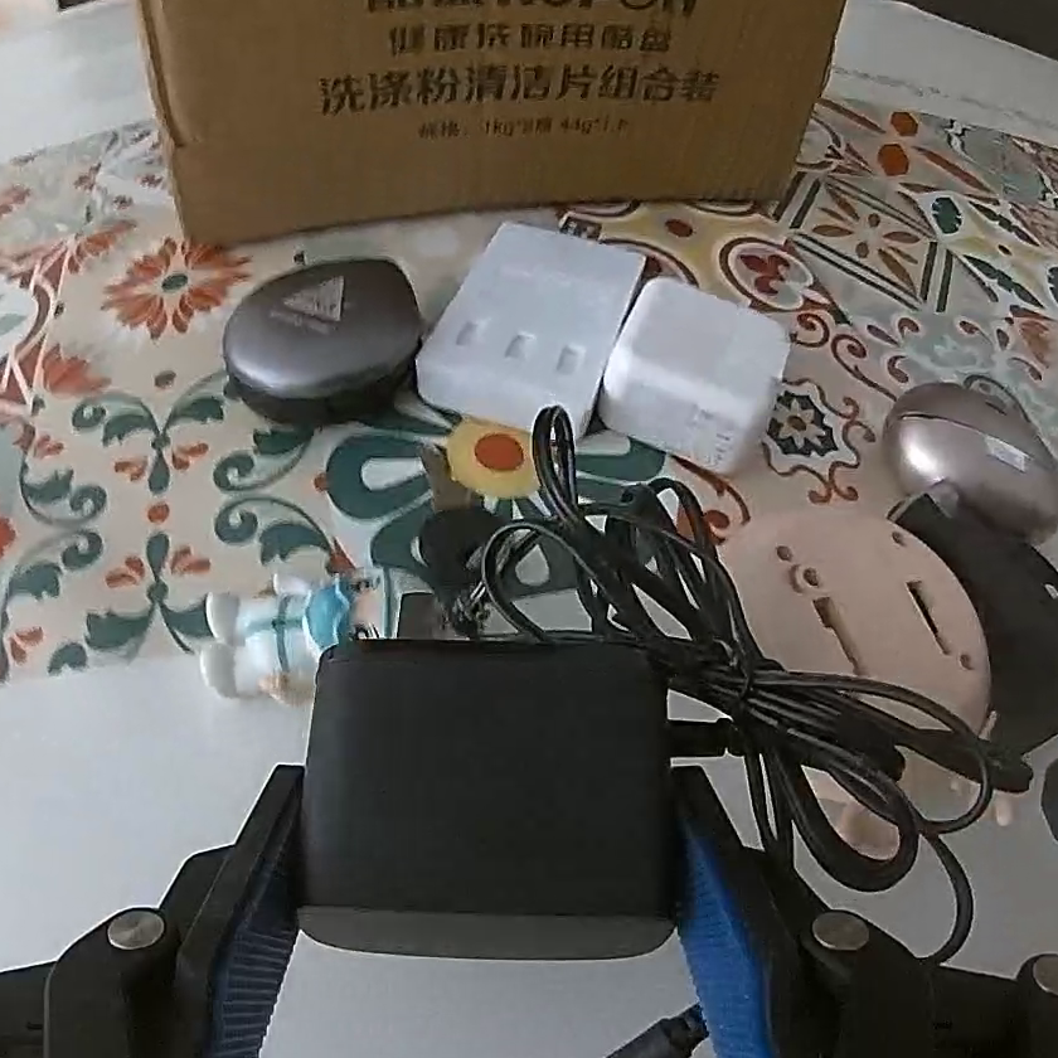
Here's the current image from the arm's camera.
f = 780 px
[request] To be placed on the cardboard box at (401, 5), does the black adapter have to go down or up in the frame?
Options: down | up
[reply] up
[request] With the white charger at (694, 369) as the goal, is the required motion of the black adapter to the left or to the right in the image?
Options: left | right
[reply] right
[request] To place the cardboard box at (401, 5) at the white charger, which direction across the image would it travel, left or right?
Options: right | left
[reply] right
[request] does moving the cardboard box at (401, 5) to the black adapter mean bringing it closer to the camera or farther from the camera?
Options: closer | farther
[reply] closer
[request] Would getting the black adapter to the white charger involve moving it closer to the camera or farther from the camera?
Options: farther | closer
[reply] farther
[request] Based on the photo, is the black adapter narrow enough to grip with fingers that open to 3.8 inches?
Options: No | Yes
[reply] Yes
[request] Answer up or down. In the frame, which way is the black adapter from the white charger?
Options: down | up
[reply] down
